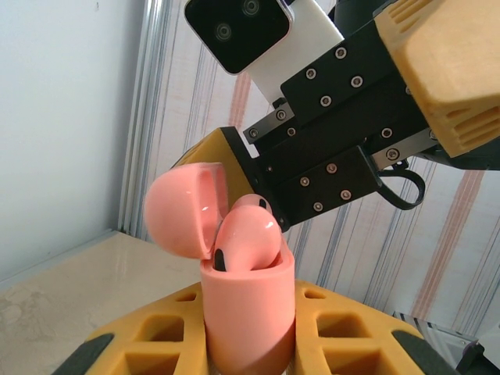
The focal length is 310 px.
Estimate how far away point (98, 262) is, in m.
0.650
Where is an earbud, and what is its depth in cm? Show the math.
Location: (248, 236)
Edge pixels: (216, 237), (281, 237)
Apparent size = 281 - 216 = 65 px
Physical size ≈ 1.5 cm
Distance = focal length · physical size / apparent size = 310 · 1.5 / 65 = 7.2 cm
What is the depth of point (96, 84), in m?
0.705
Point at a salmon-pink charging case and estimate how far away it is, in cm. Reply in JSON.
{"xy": [248, 304], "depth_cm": 6.0}
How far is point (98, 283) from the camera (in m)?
0.585
